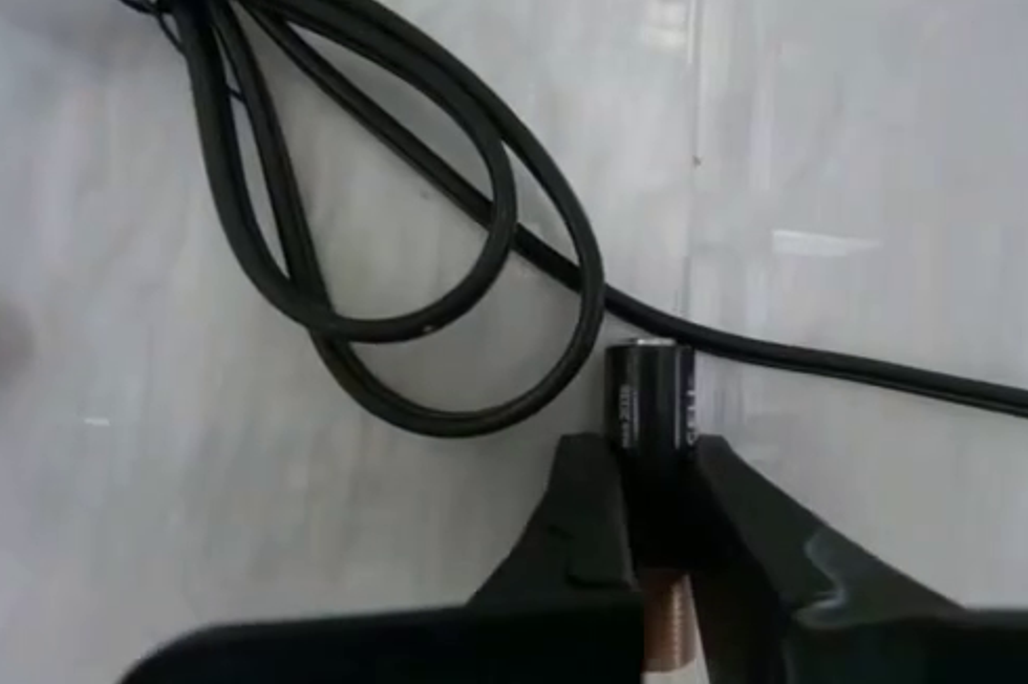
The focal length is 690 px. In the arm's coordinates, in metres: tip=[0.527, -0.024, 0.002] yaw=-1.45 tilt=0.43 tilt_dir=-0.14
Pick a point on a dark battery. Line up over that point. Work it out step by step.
Dark battery: pixel (649, 399)
Going straight down, the gripper lands at: (675, 480)
Error right in the image ≈ -0.007 m
Error up in the image ≈ 0.013 m
Image right, in the arm's axes = (cos(yaw), sin(yaw)) = (cos(-1.45), sin(-1.45)) = (0.121, -0.993)
Image up, in the arm's axes = (-sin(yaw), cos(yaw)) = (0.993, 0.121)
Move = error right * image right + error up * image up = -0.007 * (0.121, -0.993) + 0.013 * (0.993, 0.121) = (0.012, 0.009) m
New position = tip + move = (0.527, -0.024) + (0.012, 0.009) = (0.539, -0.015) m
Length of the move = sqrt(0.012^2 + 0.009^2) = 0.015 m
Lined up to begin with (within 0.02 m)? 0.015 < 0.02, so yes
